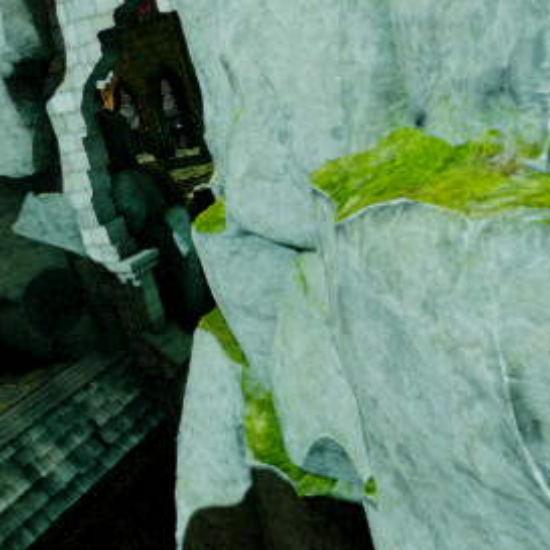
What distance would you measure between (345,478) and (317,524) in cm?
40

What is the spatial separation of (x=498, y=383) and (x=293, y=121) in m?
2.67

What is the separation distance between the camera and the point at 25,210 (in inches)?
556

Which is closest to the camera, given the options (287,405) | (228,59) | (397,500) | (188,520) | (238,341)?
(397,500)

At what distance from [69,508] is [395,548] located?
1045 centimetres

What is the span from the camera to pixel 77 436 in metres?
13.8

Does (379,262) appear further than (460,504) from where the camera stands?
No

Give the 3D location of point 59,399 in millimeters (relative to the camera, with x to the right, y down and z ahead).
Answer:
(-4397, 2466, 13987)

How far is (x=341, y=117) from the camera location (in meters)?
4.05

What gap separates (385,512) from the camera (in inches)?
148

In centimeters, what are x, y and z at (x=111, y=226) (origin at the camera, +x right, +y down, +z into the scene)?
(-348, -111, 1403)

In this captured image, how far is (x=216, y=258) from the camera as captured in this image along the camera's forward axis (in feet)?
18.0

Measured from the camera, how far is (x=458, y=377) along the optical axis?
93.4 inches

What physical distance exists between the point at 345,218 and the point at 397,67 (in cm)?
129

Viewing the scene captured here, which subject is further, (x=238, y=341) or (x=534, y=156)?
(x=238, y=341)

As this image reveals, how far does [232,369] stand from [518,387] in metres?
4.07

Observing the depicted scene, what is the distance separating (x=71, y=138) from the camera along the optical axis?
43.6ft

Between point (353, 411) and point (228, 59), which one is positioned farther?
point (228, 59)

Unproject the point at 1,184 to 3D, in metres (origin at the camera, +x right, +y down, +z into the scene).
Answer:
(-5.83, -2.01, 13.96)

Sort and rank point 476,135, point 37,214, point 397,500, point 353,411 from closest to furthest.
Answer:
point 476,135 → point 397,500 → point 353,411 → point 37,214

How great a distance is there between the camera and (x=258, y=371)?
19.2ft

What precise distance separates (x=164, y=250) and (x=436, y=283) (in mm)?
13454

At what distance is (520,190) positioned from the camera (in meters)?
2.23
